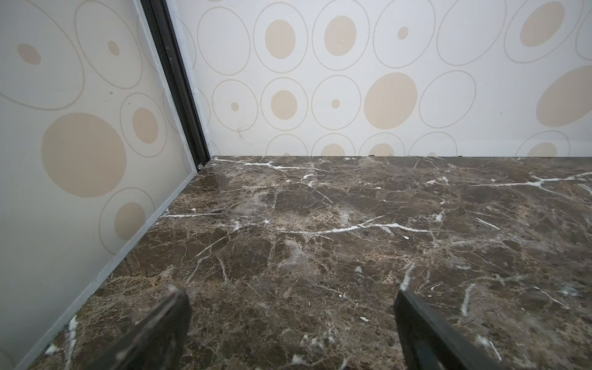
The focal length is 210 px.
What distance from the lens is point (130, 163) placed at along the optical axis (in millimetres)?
342

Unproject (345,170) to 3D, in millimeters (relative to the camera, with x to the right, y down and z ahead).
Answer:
(101, -27, 404)

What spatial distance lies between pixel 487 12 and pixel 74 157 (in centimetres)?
65.5

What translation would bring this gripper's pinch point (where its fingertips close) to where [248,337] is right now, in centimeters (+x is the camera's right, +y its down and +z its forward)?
(-3.9, 7.6, 9.0)

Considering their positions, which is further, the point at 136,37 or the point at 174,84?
the point at 174,84

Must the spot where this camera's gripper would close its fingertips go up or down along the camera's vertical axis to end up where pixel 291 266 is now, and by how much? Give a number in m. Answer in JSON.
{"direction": "down", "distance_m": 0.036}

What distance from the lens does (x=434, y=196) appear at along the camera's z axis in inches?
12.90

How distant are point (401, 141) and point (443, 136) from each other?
0.086 meters

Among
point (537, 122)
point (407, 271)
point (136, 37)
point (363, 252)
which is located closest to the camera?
point (407, 271)

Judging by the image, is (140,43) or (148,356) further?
(140,43)

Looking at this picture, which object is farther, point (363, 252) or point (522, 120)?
point (522, 120)

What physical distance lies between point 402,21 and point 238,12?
0.962 ft

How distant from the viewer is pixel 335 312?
0.645 ft

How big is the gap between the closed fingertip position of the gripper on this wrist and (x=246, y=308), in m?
0.135

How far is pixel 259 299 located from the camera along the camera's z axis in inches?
8.29

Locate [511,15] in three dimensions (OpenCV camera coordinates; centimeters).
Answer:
(36.4, -26.6, 34.5)

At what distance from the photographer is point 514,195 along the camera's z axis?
32.2cm

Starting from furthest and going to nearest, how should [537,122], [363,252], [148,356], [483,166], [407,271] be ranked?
1. [537,122]
2. [483,166]
3. [363,252]
4. [407,271]
5. [148,356]

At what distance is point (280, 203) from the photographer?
0.331 metres

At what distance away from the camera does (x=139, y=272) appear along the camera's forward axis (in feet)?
0.803

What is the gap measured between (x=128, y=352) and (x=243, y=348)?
145 mm

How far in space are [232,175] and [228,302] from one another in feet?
0.804

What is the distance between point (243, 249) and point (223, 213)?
0.083 meters

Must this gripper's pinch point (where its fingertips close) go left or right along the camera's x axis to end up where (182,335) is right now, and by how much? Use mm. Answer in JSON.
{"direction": "left", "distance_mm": 46}

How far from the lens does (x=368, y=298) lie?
20.5 centimetres

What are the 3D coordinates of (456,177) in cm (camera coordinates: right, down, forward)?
(29.0, -1.4, 36.8)

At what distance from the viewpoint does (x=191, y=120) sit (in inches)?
17.95
